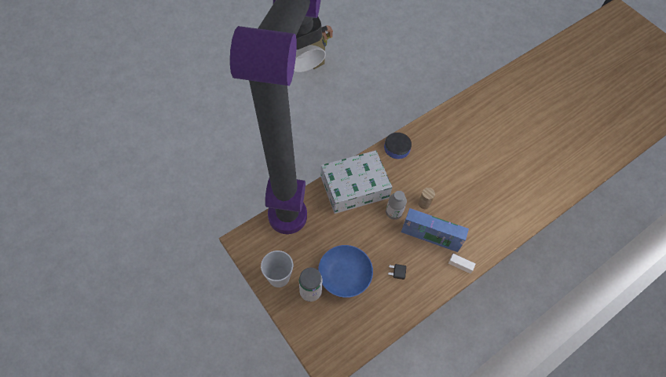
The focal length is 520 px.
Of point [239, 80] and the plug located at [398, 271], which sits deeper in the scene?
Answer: Point [239, 80].
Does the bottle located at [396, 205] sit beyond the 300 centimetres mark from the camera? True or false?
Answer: False.
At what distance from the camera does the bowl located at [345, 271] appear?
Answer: About 148 centimetres.
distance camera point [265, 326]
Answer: About 216 centimetres.
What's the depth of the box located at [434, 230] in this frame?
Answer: About 146 centimetres.
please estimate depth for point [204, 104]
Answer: About 269 centimetres.
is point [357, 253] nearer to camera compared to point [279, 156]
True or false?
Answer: False.
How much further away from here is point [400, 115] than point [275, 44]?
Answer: About 186 centimetres.
